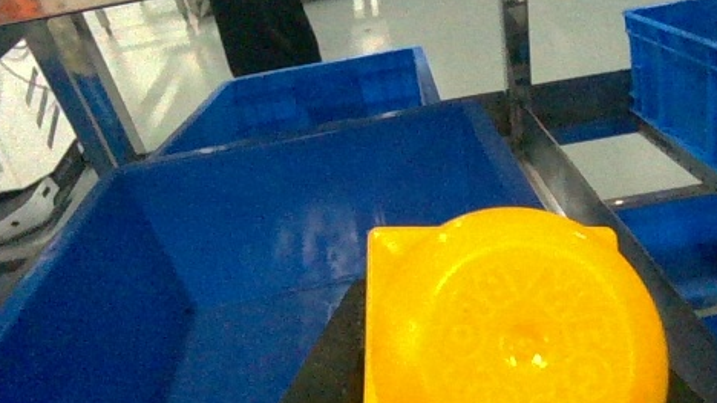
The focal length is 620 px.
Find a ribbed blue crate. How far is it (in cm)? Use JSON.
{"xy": [299, 98], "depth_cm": 97.6}
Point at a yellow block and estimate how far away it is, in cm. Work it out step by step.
Position in the image: (517, 360)
Endpoints: (366, 364), (667, 364)
Size in the image = 667 − 366 = 301 px
True size ≈ 3.0 cm
Distance = focal length × true size ÷ size in the image = 620 × 3.0 ÷ 301 = 6.2 cm
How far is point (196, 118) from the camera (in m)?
0.81
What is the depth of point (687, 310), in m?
0.46
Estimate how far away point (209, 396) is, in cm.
53.2
